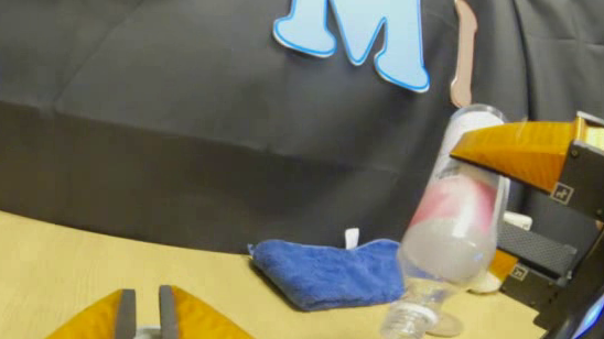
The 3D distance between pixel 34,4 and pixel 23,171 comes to 28 cm.
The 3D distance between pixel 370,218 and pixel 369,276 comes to 20 cm.
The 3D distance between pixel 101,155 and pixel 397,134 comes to 56 cm.
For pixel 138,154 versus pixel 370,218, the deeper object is pixel 370,218.
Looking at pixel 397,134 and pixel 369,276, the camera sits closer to pixel 369,276.
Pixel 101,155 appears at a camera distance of 43 cm.
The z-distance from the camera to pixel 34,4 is 33 cm.
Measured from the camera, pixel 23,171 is 37 cm away.
